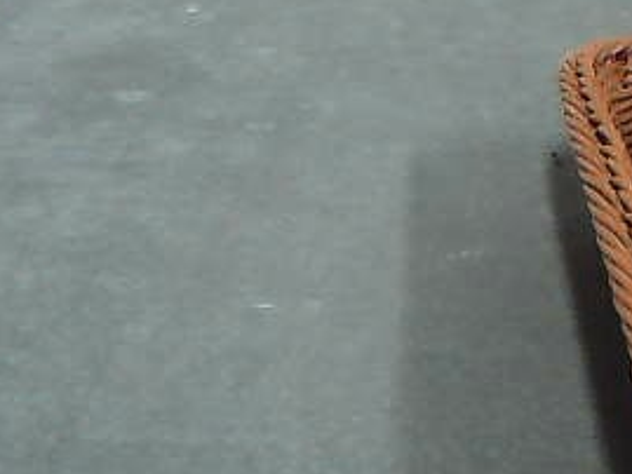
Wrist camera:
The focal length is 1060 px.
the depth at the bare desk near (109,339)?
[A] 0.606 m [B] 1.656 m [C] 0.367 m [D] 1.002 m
C
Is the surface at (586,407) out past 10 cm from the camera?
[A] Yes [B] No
A
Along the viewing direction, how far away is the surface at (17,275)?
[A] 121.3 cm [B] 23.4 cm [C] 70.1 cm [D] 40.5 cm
D
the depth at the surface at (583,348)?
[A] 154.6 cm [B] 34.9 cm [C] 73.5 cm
B
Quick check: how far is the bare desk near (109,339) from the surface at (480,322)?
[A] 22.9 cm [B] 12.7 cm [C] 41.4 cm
B
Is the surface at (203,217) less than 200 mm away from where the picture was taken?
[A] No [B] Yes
A
